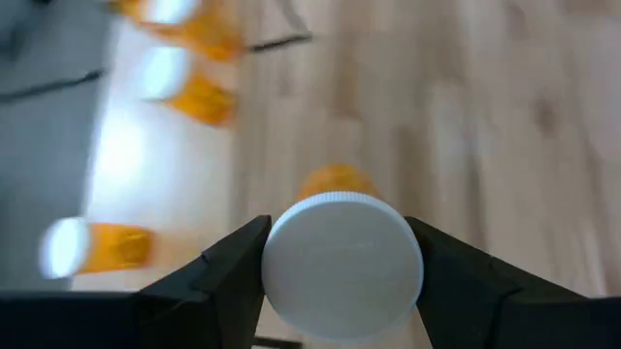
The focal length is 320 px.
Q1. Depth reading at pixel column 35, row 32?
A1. 237.6 cm, roughly.

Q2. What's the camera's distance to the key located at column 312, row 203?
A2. I'd need a view that shows the key, and this one doesn't.

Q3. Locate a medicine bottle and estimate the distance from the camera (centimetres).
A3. column 342, row 261, 8.7 cm

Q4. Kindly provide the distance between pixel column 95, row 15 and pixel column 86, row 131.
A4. Best guess: 83.7 cm.

